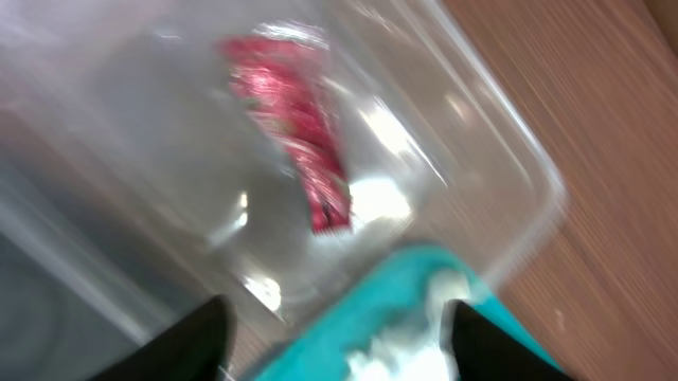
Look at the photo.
the depth at pixel <485, 82>?
A: 6.7 inches
B: 10.3 inches
C: 4.3 inches
B
Please tell me the depth of pixel <570, 333> as seen from the camera.
A: 16.9 inches
B: 11.4 inches
B
depth of pixel <268, 80>
A: 2.5 inches
B: 1.3 inches
C: 9.3 inches
D: 4.9 inches
C
Answer this for the image: pixel <130, 111> closer to the camera than pixel <416, 289>?
A: Yes
B: No
A
Estimate the true distance between pixel <309, 251> and pixel <268, 80>.
A: 18.6 inches
B: 4.8 inches
C: 2.5 inches
D: 9.5 inches
B
What's the as-the-crow-flies distance from pixel <130, 111> to pixel <570, 333>?
A: 7.4 inches
B: 15.1 inches
C: 1.8 inches
D: 3.7 inches
B
What's the z-distance of pixel <655, 297> from the camera?
A: 11.8 inches
B: 22.6 inches
A
